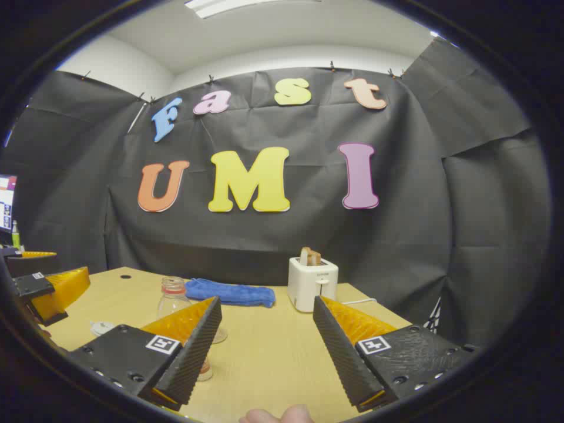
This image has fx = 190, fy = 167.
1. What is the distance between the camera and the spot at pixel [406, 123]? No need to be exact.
0.68 meters
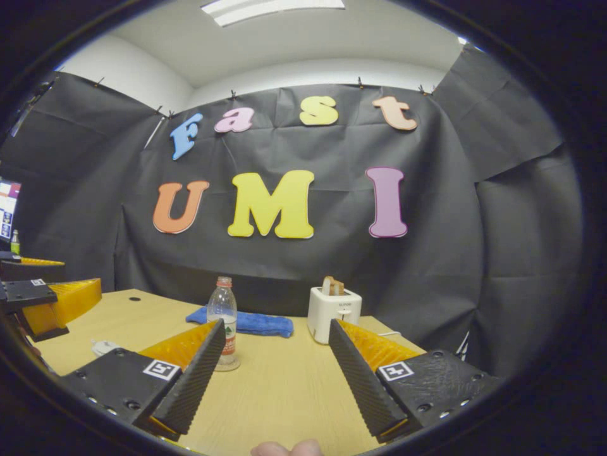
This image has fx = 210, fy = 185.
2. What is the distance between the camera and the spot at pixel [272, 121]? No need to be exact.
0.90 meters
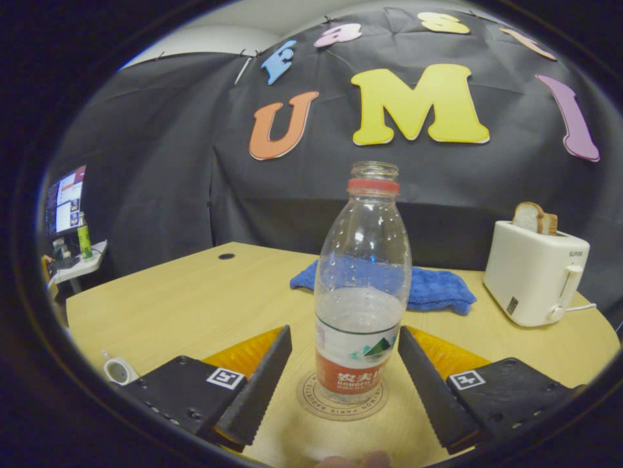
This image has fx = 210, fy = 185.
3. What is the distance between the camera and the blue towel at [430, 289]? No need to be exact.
0.31 meters
